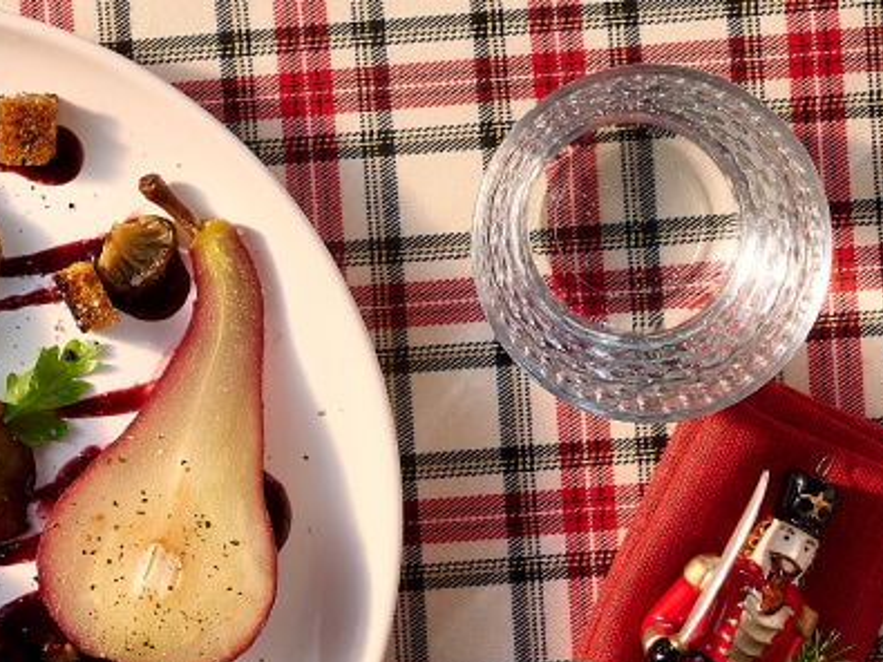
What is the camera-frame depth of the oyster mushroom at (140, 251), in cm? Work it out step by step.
Edges: (96, 256), (174, 256)
Real span across the view ≈ 2.0 cm
Span in pixels = 174 - 96 = 78 px
Focal length ≈ 2940 px
Depth = focal length * real span / span in pixels = 2940 * 2.0 / 78 = 75.4 cm
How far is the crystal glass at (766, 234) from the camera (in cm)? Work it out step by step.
Edges: (471, 243), (833, 243)
Real span across the view ≈ 9.3 cm
Span in pixels = 833 - 471 = 362 px
Depth = focal length * real span / span in pixels = 2940 * 9.3 / 362 = 75.5 cm
